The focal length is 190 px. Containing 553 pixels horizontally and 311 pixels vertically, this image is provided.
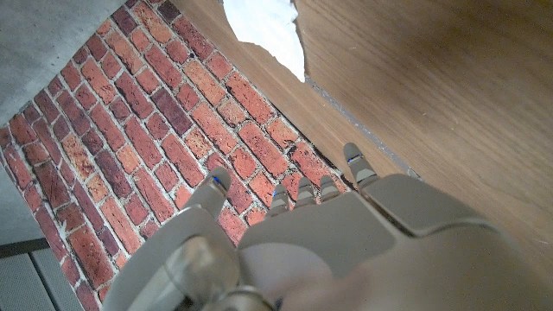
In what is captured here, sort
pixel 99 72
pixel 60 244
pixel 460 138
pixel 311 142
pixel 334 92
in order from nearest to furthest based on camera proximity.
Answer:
pixel 460 138
pixel 334 92
pixel 311 142
pixel 60 244
pixel 99 72

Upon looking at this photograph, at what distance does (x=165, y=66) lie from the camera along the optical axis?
654mm

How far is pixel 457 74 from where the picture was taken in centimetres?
12.4

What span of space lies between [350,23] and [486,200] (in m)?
0.20

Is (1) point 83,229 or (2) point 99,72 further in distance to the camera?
(2) point 99,72

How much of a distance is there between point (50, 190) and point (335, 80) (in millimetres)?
959

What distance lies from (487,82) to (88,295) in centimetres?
91.2

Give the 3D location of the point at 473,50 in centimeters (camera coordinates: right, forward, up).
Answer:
(11.3, 10.8, 5.7)

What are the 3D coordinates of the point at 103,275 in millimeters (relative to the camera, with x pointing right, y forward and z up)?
(-516, 587, -322)

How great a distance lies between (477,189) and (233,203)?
0.49 metres

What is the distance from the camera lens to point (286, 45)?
254 mm

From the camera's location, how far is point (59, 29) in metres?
0.68

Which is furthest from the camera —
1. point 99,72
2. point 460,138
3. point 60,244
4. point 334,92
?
point 99,72

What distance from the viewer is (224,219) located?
21.59 inches

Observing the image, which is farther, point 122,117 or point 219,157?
point 122,117

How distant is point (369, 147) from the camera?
0.29 meters

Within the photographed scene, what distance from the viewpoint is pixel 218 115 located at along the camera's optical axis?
59.8 cm

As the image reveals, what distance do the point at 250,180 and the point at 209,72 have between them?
1.157ft

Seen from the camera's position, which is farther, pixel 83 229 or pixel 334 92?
pixel 83 229

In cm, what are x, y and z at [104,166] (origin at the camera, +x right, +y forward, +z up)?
(-55.9, 63.9, -1.8)

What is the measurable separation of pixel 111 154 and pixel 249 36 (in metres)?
0.61

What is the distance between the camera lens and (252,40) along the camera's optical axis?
330 millimetres

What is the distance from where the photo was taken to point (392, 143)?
0.769ft
